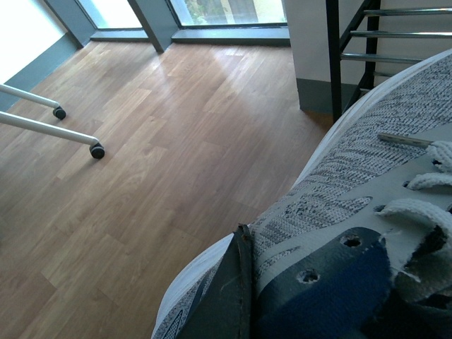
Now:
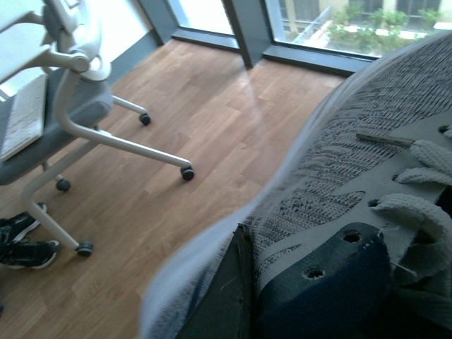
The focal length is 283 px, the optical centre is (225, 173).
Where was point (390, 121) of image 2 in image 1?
moved
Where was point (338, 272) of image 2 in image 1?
on the gripper
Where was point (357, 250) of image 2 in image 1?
on the gripper
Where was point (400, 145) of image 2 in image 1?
on the gripper
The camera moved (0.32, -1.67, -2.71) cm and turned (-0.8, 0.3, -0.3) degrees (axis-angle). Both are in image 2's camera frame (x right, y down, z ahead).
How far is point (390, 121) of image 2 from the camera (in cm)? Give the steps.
In image 1: it moved, so can't triangulate
Depth by eye ≈ 10.9 cm
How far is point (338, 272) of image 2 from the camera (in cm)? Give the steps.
In image 1: it moves with the camera, so can't triangulate
Depth by eye ≈ 6.1 cm
